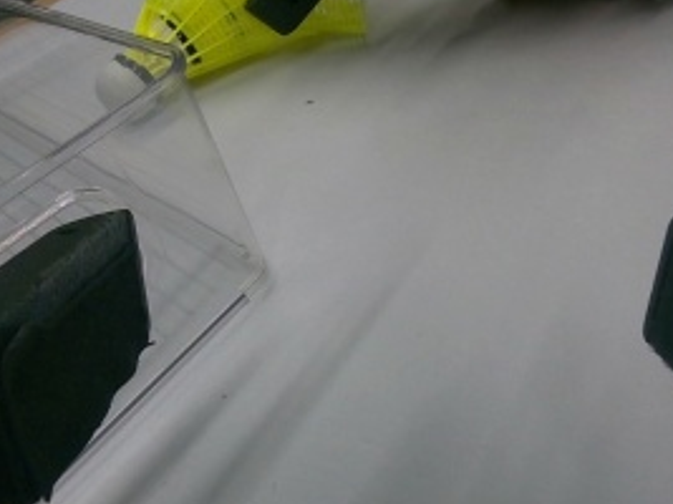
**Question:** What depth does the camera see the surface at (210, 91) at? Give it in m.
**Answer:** 0.278 m

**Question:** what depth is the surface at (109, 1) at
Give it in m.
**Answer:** 0.391 m

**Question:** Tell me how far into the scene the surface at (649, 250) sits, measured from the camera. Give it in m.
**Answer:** 0.163 m

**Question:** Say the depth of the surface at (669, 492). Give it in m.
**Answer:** 0.119 m

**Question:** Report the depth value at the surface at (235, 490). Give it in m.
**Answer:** 0.140 m

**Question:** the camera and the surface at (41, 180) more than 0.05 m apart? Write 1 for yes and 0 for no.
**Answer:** 1

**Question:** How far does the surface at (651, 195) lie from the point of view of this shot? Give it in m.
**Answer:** 0.178 m

